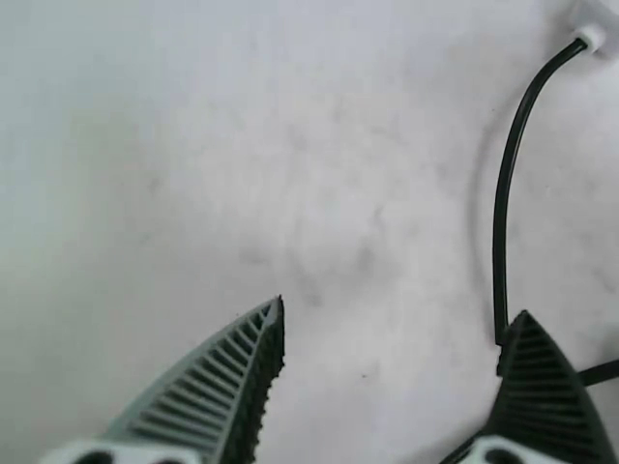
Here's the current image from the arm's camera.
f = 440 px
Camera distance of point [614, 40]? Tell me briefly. Point [614, 40] lies at roughly 14 centimetres from the camera.
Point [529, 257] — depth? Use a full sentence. The distance from the camera to point [529, 257] comes out to 15 centimetres.
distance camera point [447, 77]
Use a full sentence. Seen from the camera, point [447, 77] lies at a depth of 16 centimetres.
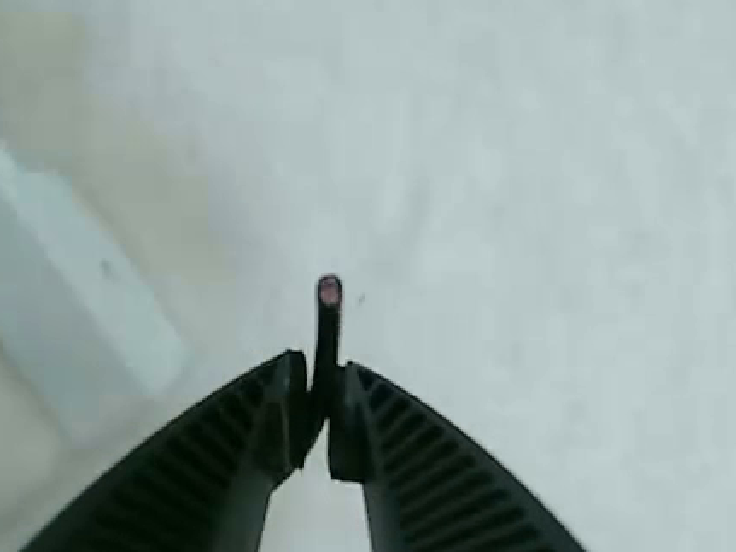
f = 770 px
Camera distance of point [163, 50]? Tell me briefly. Point [163, 50] lies at roughly 15 centimetres from the camera.
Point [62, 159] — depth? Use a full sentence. The distance from the camera to point [62, 159] comes out to 16 centimetres.
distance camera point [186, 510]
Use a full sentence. Seen from the camera, point [186, 510] lies at a depth of 9 centimetres.
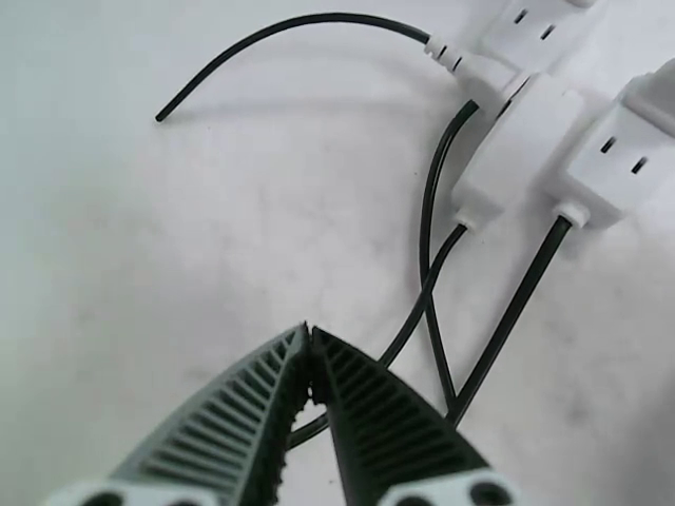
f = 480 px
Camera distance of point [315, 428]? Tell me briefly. Point [315, 428] lies at roughly 15 centimetres from the camera.
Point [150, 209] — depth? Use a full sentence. The distance from the camera to point [150, 209] comes out to 18 centimetres.
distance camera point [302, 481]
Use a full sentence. Seen from the camera, point [302, 481] lies at a depth of 15 centimetres.
